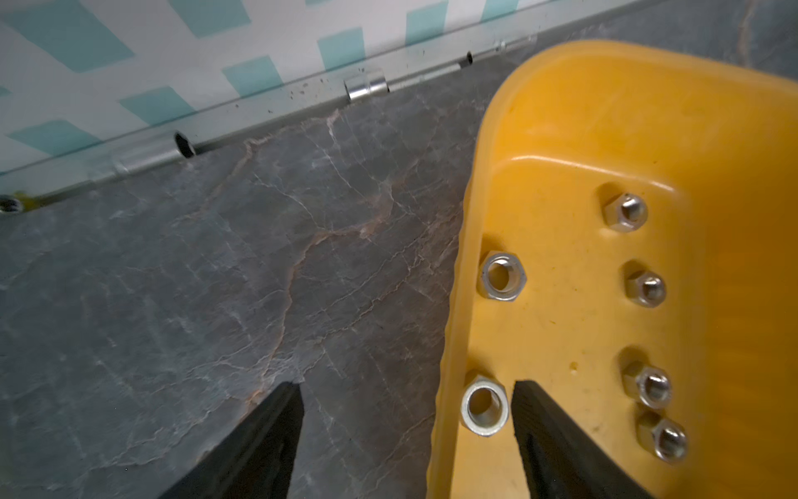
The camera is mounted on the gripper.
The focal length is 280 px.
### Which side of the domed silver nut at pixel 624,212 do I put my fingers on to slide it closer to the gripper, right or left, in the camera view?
right

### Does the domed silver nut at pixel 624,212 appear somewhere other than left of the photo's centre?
yes

